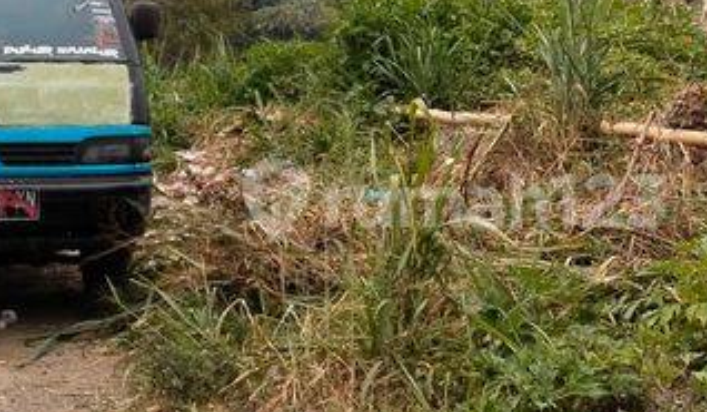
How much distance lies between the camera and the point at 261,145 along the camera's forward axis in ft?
31.7

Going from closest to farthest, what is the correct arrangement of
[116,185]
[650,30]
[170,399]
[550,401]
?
[550,401], [170,399], [116,185], [650,30]

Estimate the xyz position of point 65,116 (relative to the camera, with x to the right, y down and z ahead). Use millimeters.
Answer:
(-1319, -409, 7255)

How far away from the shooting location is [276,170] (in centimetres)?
799

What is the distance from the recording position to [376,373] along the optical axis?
572 centimetres

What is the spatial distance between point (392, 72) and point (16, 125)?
3.41 metres

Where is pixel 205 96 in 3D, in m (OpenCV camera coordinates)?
(-1.07, -0.79, 11.38)

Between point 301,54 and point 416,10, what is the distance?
1013 millimetres

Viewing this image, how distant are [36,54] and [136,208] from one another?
907 millimetres

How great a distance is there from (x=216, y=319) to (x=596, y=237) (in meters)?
1.65

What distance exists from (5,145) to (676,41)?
4503mm

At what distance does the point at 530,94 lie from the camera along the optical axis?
28.6 feet

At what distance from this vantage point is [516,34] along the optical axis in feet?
33.0

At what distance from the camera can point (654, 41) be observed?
964 centimetres

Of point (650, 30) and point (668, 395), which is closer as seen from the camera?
point (668, 395)

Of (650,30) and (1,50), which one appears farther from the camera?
(650,30)

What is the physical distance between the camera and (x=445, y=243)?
5.97m

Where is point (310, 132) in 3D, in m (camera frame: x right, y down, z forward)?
(-0.26, -0.44, 9.45)

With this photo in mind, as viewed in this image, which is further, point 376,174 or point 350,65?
point 350,65

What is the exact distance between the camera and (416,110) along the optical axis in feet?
28.2

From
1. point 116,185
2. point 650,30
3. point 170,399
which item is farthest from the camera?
point 650,30

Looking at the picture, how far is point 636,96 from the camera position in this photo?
8656 mm

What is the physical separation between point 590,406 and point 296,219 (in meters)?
1.91
